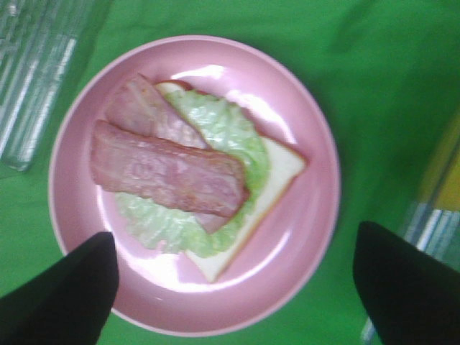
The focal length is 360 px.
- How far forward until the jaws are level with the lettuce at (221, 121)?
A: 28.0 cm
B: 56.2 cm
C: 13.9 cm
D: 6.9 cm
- C
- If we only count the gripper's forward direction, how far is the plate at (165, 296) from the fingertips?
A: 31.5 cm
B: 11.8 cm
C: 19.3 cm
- B
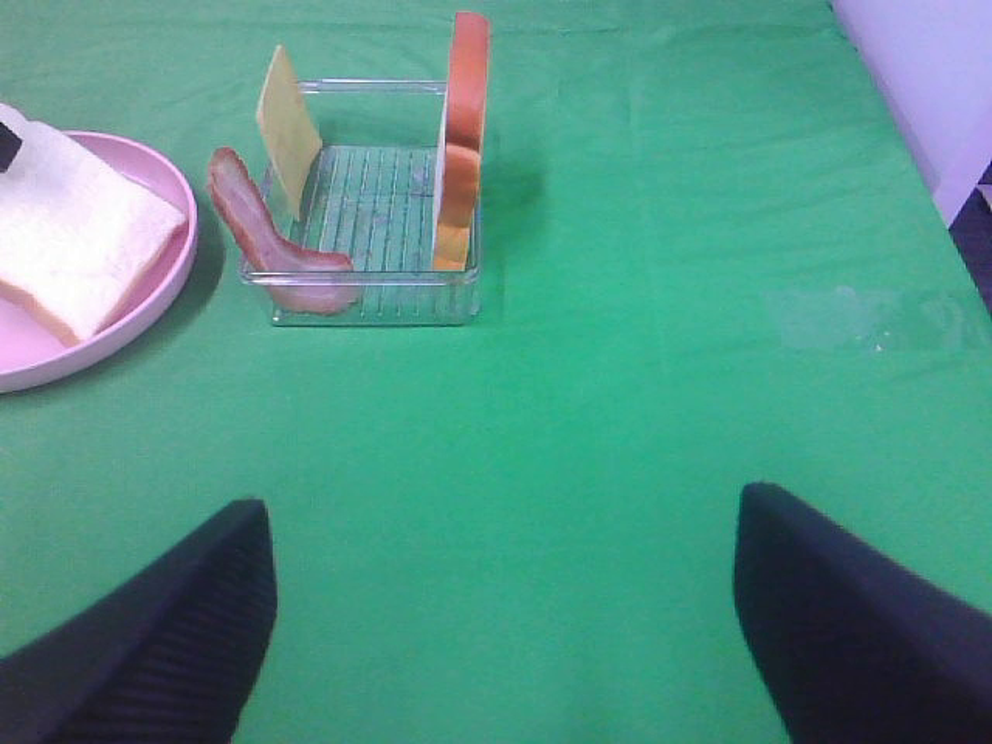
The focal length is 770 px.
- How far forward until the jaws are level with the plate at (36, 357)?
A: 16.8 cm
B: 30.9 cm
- B
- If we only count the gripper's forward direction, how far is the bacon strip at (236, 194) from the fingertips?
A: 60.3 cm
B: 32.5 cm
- B
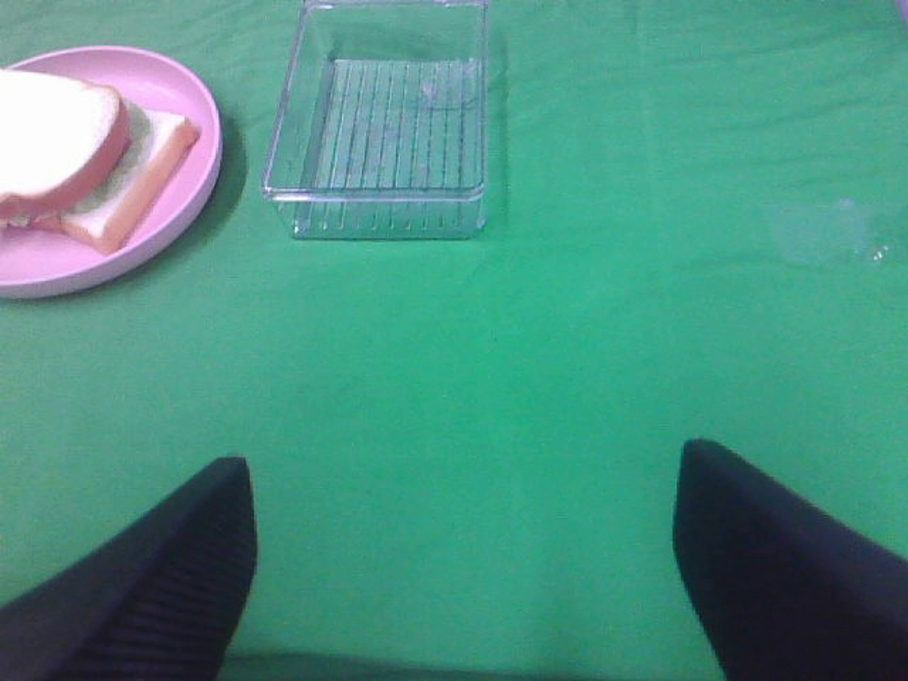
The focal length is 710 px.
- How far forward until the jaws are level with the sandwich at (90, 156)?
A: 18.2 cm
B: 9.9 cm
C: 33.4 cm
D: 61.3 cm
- C
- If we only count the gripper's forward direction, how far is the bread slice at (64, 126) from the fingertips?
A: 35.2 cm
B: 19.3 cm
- A
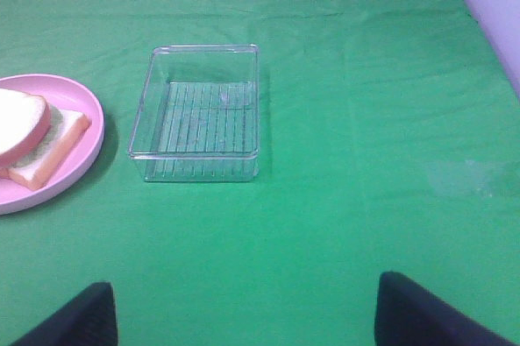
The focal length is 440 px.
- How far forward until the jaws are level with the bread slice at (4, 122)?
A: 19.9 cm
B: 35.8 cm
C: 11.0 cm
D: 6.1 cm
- B
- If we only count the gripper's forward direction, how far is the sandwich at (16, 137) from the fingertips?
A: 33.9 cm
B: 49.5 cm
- A
